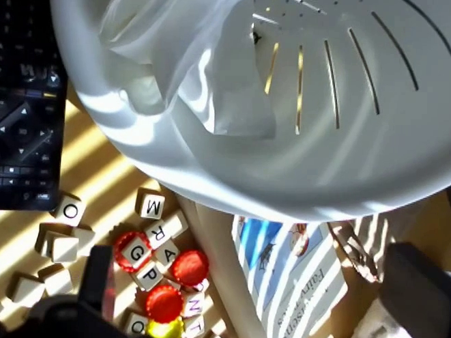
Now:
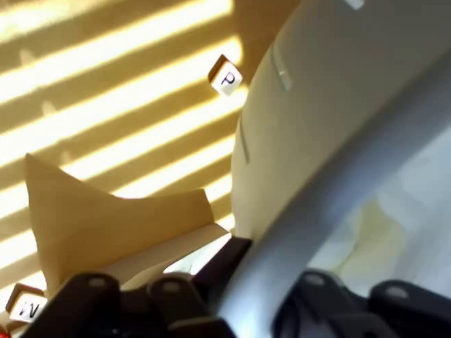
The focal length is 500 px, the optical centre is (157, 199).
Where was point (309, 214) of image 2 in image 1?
moved
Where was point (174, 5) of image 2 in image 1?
out of view
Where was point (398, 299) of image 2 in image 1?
on the gripper
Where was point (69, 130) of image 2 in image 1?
hidden
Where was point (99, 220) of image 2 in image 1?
hidden
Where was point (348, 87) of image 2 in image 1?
out of view
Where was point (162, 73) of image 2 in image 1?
out of view
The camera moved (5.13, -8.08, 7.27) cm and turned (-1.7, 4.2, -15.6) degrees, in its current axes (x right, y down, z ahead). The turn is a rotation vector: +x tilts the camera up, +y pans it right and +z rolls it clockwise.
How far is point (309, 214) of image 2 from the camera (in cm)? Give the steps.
Match in image 1: it moved, so can't triangulate
Depth ≈ 10.7 cm
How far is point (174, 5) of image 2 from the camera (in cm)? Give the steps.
Match in image 1: out of view, so can't triangulate
Depth ≈ 30.5 cm
